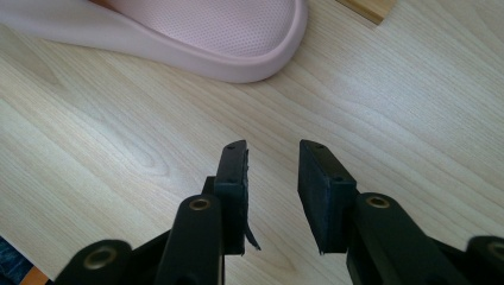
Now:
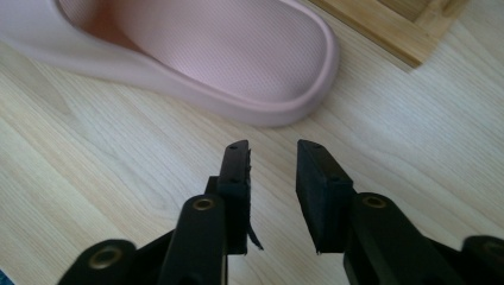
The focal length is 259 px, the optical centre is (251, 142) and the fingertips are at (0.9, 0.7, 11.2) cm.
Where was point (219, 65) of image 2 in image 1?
[197, 24]
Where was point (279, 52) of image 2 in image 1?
[252, 7]
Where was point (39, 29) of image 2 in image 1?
out of view
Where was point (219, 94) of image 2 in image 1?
[198, 51]
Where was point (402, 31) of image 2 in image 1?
out of view
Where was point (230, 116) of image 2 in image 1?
[209, 76]
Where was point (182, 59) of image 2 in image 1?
[162, 21]
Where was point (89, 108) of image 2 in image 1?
[76, 77]
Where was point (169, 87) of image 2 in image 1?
[151, 48]
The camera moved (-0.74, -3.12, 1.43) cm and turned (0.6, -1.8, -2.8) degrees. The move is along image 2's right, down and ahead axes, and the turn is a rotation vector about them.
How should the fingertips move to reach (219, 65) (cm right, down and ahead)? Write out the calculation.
Same point in image 1: (197, 24)
Lens distortion: small
Without the rotation = (197, 24) rotated by (-0.6, 1.8, 2.8) degrees = (211, 26)
Shift in y = 26 - 65 = -39 px
Pixels from centre = 26 - 142 = -116 px
Depth = (focal length · move down - pixels from centre · move ahead) / shift = (259 · (-3.12) - (-116) · 1.43) / (-39) = (-808.08 - (-165.88)) / (-39) = -642.2 / (-39) = 16.5 cm
Right of the camera = (x - centre x) · depth / focal length = (219 - 251) · 16.5 / 259 = -2.0 cm
Down from the camera = (y - centre y) · depth / focal length = (65 - 142) · 16.5 / 259 = -4.9 cm
From the fingertips = (right, down, depth) - fingertips = (-2.0, -4.9, 16.5) - (0.9, 0.7, 11.2) = (-2.9, -5.6, 5.3) cm
Would the fingertips close on that exact spot? no
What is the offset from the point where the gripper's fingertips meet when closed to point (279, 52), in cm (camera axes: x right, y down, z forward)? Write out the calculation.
Same point in image 1: (252, 7)
Lens distortion: small
Without the rotation = (252, 7) rotated by (-0.6, 1.8, 2.8) degrees = (267, 11)
Shift in y = 11 - 52 = -41 px
Pixels from centre = 11 - 142 = -131 px
Depth = (focal length · move down - pixels from centre · move ahead) / shift = (259 · (-3.12) - (-131) · 1.43) / (-41) = (-808.08 - (-187.33)) / (-41) = -620.75 / (-41) = 15.1 cm
Right of the camera = (x - centre x) · depth / focal length = (279 - 251) · 15.1 / 259 = 1.6 cm
Down from the camera = (y - centre y) · depth / focal length = (52 - 142) · 15.1 / 259 = -5.2 cm
From the fingertips = (right, down, depth) - fingertips = (1.6, -5.2, 15.1) - (0.9, 0.7, 11.2) = (0.7, -5.9, 3.9) cm
Would the fingertips close on that exact spot? no
